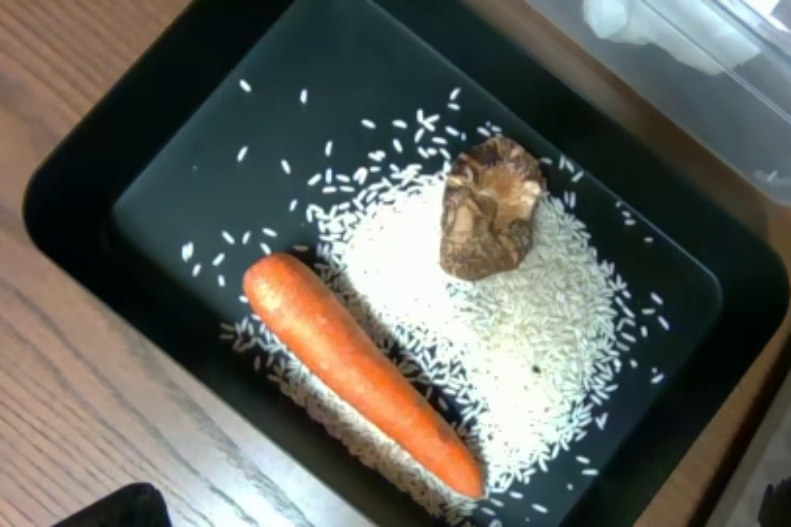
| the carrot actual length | 13.5 cm |
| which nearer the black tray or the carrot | the carrot |
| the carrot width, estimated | 2.4 cm |
